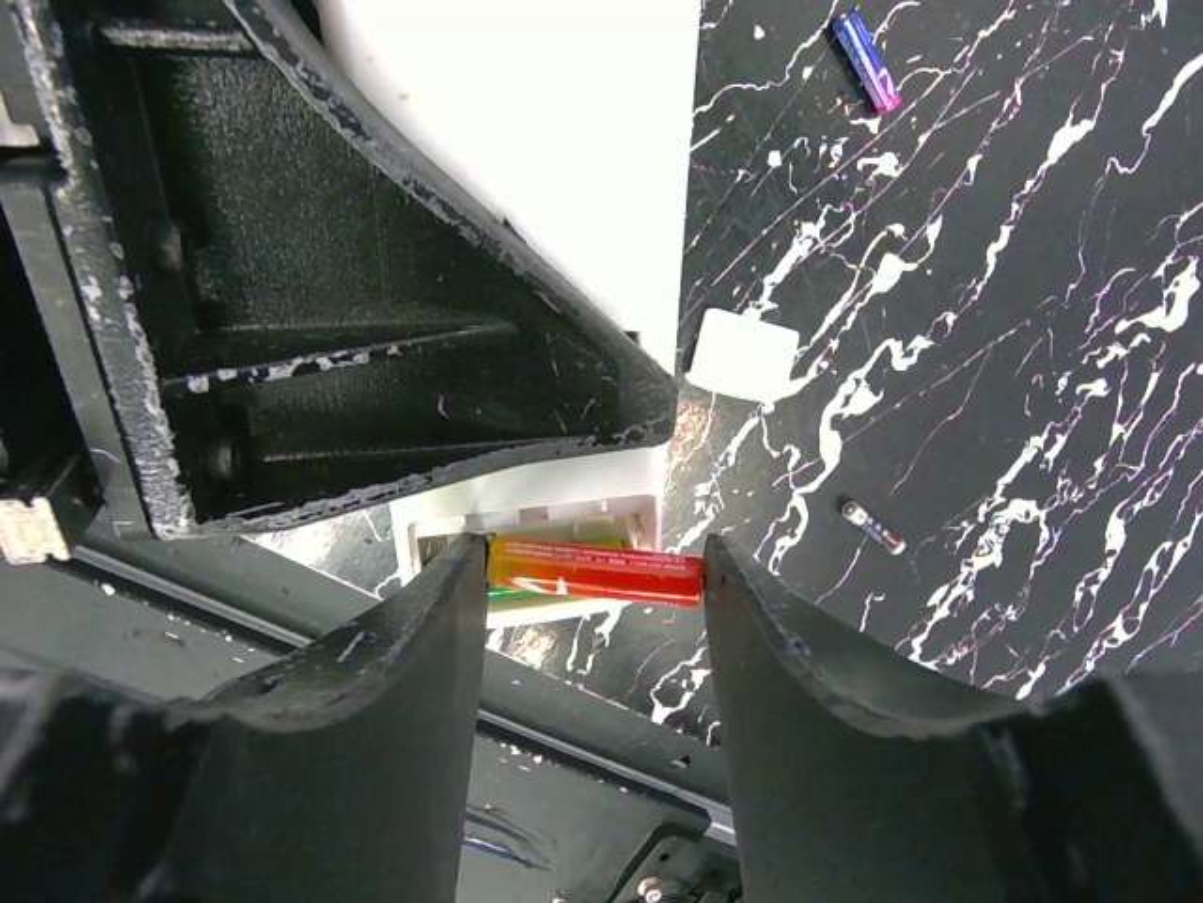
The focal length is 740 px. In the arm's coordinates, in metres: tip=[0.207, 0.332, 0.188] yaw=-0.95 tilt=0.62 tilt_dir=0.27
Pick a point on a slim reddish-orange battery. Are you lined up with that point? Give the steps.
Slim reddish-orange battery: at (606, 570)
Where the gripper would land if lowered straight down: (600, 555)
Error right in the picture ≈ 0.000 m
Error up in the picture ≈ -0.001 m
Picture right, in the arm's axes = (cos(yaw), sin(yaw)) = (cos(-0.95), sin(-0.95)) = (0.582, -0.813)
Picture up, in the arm's axes = (-sin(yaw), cos(yaw)) = (0.813, 0.582)
Move = error right * picture right + error up * picture up = 0.000 * (0.582, -0.813) + (-0.001) * (0.813, 0.582) = (-0.001, -0.001) m
Target = tip + move = (0.207, 0.332) + (-0.001, -0.001) = (0.206, 0.331) m
Distance to move = sqrt((-0.001)^2 + (-0.001)^2) = 0.001 m
Lined up (within 0.02 m)? 0.001 < 0.02, so yes
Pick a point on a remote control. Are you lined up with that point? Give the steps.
Remote control: at (546, 132)
Where the gripper would land if lowered straight down: (600, 555)
Error right in the picture ≈ -0.011 m
Error up in the picture ≈ 0.077 m
Picture right, in the arm's axes = (cos(yaw), sin(yaw)) = (cos(-0.95), sin(-0.95)) = (0.582, -0.813)
Picture up, in the arm's axes = (-sin(yaw), cos(yaw)) = (0.813, 0.582)
Move = error right * picture right + error up * picture up = -0.011 * (0.582, -0.813) + 0.077 * (0.813, 0.582) = (0.056, 0.054) m
Target = tip + move = (0.207, 0.332) + (0.056, 0.054) = (0.263, 0.386) m
Distance to move = sqrt(0.056^2 + 0.054^2) = 0.078 m
Lined up (within 0.02 m)? 0.078 >= 0.02, so no
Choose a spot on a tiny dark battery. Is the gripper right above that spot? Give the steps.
Tiny dark battery: at (867, 527)
Where the gripper would land if lowered straight down: (600, 555)
Error right in the picture ≈ 0.185 m
Error up in the picture ≈ -0.083 m, ignoring height (the point only appears above the landing spot because of the viewpoint)
Picture right, in the arm's axes = (cos(yaw), sin(yaw)) = (cos(-0.95), sin(-0.95)) = (0.582, -0.813)
Picture up, in the arm's axes = (-sin(yaw), cos(yaw)) = (0.813, 0.582)
Move = error right * picture right + error up * picture up = 0.185 * (0.582, -0.813) + (-0.083) * (0.813, 0.582) = (0.040, -0.199) m
Target = tip + move = (0.207, 0.332) + (0.040, -0.199) = (0.247, 0.133) m
Distance to move = sqrt(0.040^2 + (-0.199)^2) = 0.203 m
Lined up (within 0.02 m)? 0.203 >= 0.02, so no
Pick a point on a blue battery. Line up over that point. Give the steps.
Blue battery: at (865, 61)
Where the gripper would land if lowered straight down: (600, 555)
Error right in the picture ≈ 0.154 m
Error up in the picture ≈ 0.132 m
Picture right, in the arm's axes = (cos(yaw), sin(yaw)) = (cos(-0.95), sin(-0.95)) = (0.582, -0.813)
Picture up, in the arm's axes = (-sin(yaw), cos(yaw)) = (0.813, 0.582)
Move = error right * picture right + error up * picture up = 0.154 * (0.582, -0.813) + 0.132 * (0.813, 0.582) = (0.197, -0.048) m
Target = tip + move = (0.207, 0.332) + (0.197, -0.048) = (0.404, 0.284) m
Distance to move = sqrt(0.197^2 + (-0.048)^2) = 0.203 m
Lined up already (within 0.02 m)? 0.203 >= 0.02, so no
